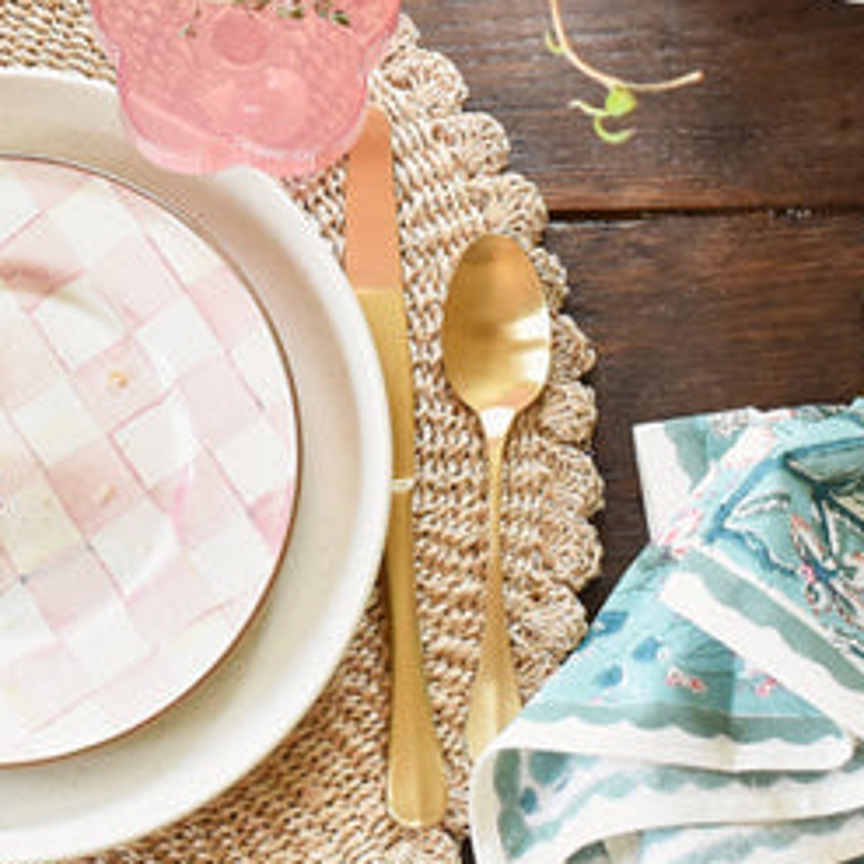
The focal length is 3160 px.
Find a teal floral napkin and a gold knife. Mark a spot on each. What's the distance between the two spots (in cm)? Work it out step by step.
Teal floral napkin: at (799, 638), depth ≈ 103.2 cm
Gold knife: at (400, 554), depth ≈ 107.9 cm
Difference in the image plane ≈ 12.6 cm
Depth difference = 107.9 - 103.2 = 4.7 cm
Total distance = sqrt(difference in the image plane^2 + depth difference^2) = sqrt(12.6^2 + 4.7^2) = 13.4 cm
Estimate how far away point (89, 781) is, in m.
1.070
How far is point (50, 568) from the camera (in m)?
1.075
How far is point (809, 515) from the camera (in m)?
1.060
